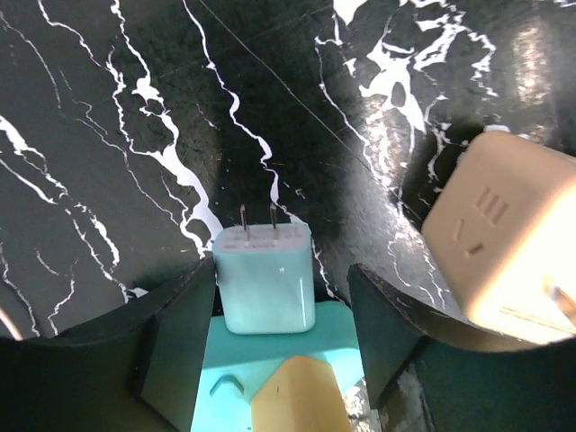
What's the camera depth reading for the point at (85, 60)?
13.9 cm
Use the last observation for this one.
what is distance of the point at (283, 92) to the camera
14.2 cm
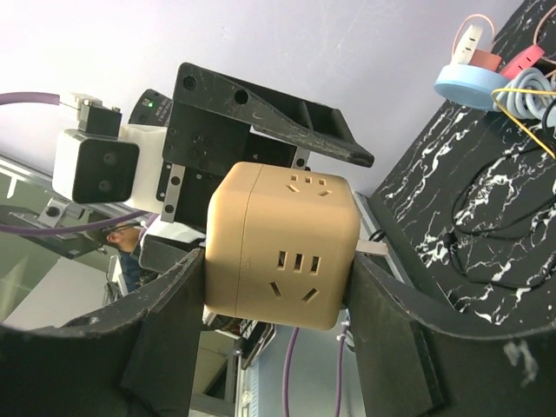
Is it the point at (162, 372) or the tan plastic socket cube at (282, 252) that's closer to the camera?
The point at (162, 372)
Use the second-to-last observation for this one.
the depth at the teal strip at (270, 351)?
15.3 cm
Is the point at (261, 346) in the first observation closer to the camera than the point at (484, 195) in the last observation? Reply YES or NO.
YES
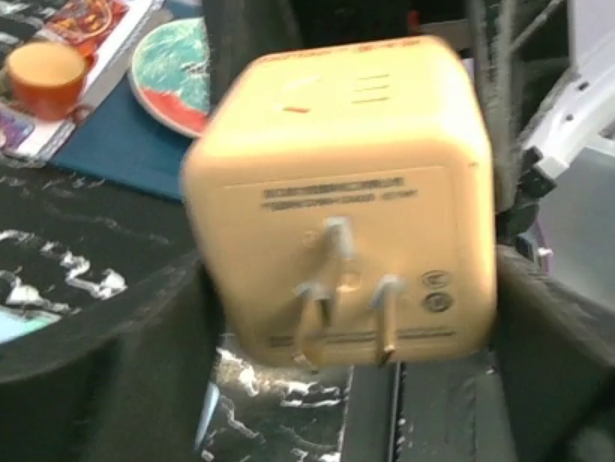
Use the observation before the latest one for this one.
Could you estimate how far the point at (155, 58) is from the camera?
63.4 cm
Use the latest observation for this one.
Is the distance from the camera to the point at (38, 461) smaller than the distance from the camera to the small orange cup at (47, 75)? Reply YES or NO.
YES
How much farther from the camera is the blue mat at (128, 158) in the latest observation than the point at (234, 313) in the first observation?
40.2 cm
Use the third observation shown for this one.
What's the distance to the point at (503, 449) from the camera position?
45.8 cm
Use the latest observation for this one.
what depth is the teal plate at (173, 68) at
63.3 cm
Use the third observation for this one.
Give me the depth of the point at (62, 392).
7.3 cm
